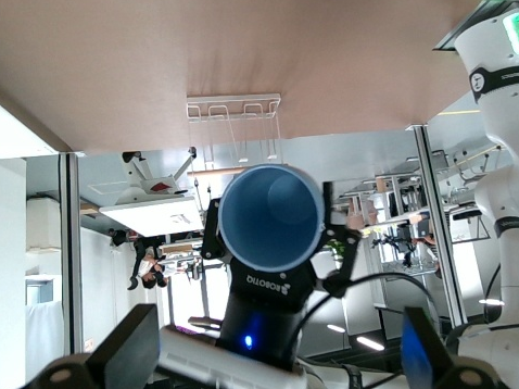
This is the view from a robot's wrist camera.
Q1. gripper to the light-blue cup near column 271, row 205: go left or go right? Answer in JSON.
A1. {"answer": "left"}

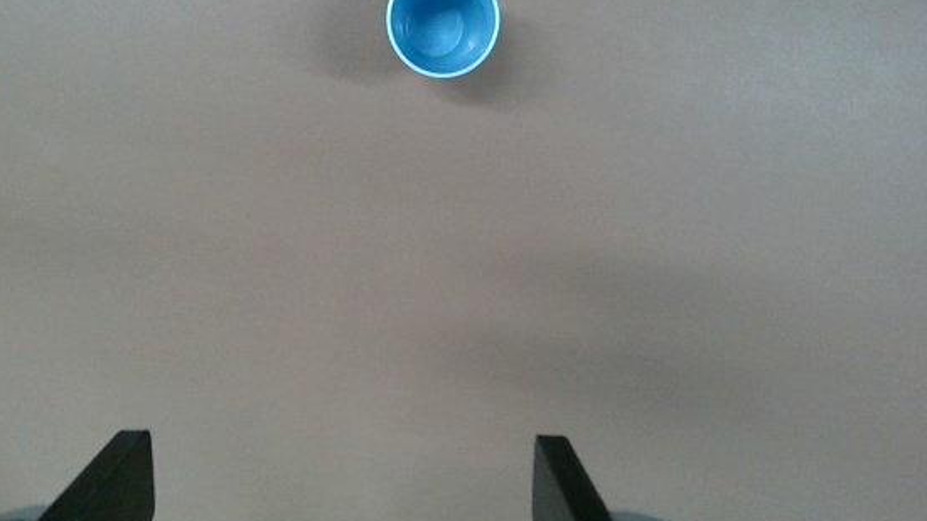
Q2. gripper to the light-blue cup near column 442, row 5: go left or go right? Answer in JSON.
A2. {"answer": "right"}

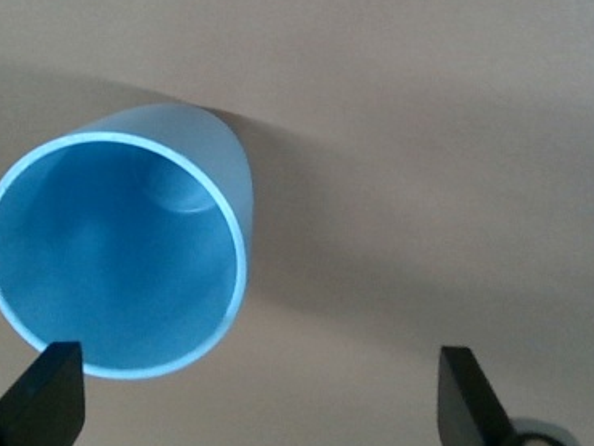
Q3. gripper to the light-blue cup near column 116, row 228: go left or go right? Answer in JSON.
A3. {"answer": "left"}

